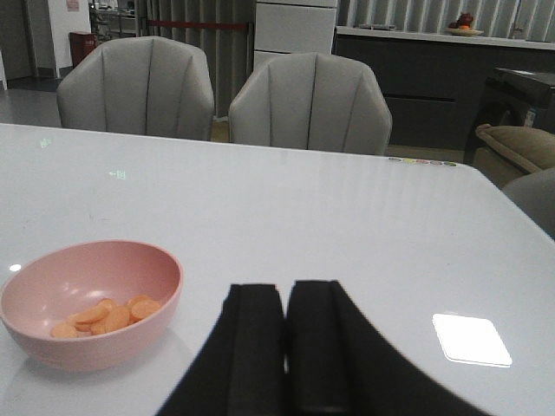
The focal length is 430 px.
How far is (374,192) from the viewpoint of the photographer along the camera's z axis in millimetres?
719

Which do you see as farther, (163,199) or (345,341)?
(163,199)

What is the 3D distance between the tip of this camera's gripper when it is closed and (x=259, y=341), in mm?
31

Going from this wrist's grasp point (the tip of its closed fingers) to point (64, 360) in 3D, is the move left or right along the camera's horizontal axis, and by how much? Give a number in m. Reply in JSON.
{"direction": "left", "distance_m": 0.146}

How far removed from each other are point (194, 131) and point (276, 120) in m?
0.249

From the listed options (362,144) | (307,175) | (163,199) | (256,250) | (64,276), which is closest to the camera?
(64,276)

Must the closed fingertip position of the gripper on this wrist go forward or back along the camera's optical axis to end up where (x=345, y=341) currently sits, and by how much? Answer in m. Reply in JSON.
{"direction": "back", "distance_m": 0.031}

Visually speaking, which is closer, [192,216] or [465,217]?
[192,216]

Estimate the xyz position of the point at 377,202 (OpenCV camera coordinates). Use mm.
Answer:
(163, 7, 681)

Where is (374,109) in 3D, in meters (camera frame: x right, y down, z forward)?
(0.278, -0.249, 1.201)

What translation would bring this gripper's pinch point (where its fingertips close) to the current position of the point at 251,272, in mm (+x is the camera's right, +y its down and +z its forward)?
(-29, 50, 353)

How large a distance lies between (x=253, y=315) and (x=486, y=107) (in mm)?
2157

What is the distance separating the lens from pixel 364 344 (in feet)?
0.274

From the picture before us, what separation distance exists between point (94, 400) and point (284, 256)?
25.6 cm

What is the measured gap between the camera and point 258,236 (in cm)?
54.9

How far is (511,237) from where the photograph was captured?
603 millimetres

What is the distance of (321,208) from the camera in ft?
2.111

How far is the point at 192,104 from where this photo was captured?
128.4 cm

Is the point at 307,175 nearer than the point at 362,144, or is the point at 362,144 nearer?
the point at 307,175

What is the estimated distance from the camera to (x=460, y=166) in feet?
2.890

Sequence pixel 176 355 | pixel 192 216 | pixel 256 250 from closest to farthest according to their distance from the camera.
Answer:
pixel 176 355
pixel 256 250
pixel 192 216

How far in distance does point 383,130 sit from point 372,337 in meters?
1.150

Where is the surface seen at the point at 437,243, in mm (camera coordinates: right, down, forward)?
(214, 60, 565)

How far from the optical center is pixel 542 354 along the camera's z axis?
1.265ft

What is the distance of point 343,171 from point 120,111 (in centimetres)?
86.4

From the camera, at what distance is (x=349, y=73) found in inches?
50.30

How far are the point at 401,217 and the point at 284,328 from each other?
573 mm
